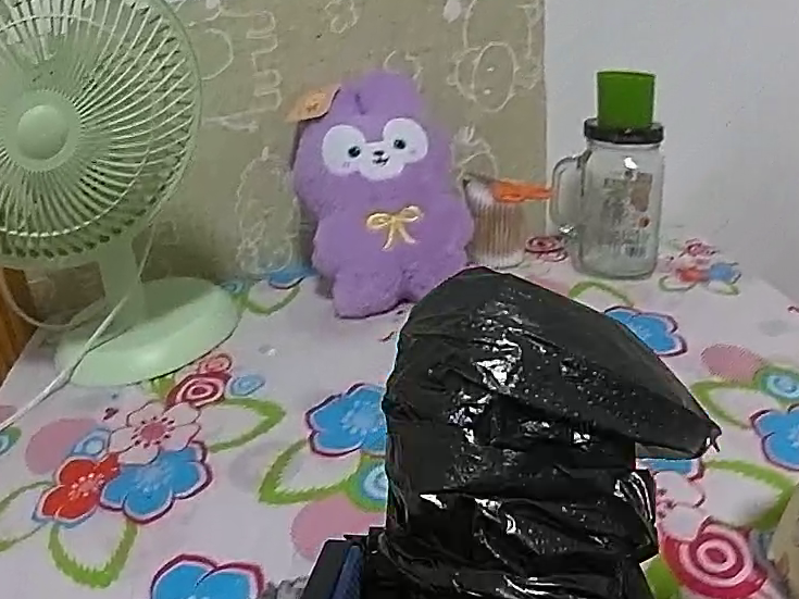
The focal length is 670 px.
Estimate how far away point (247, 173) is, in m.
0.603
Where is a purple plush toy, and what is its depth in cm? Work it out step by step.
Position in the image: (377, 184)
Endpoints: (310, 213), (450, 169)
Apparent size = √((450 − 310)² + (213 − 169)²) = 147 px
True size ≈ 12.6 cm
Distance from the camera = focal length × true size / apparent size = 670 × 12.6 / 147 = 57.4 cm
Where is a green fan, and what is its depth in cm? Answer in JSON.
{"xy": [51, 105], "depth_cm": 32.6}
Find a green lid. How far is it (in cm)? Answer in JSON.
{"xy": [625, 96], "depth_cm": 52.3}
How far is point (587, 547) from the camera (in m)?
0.100
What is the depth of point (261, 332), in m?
0.536
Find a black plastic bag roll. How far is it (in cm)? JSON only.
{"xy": [522, 404], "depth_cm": 10.2}
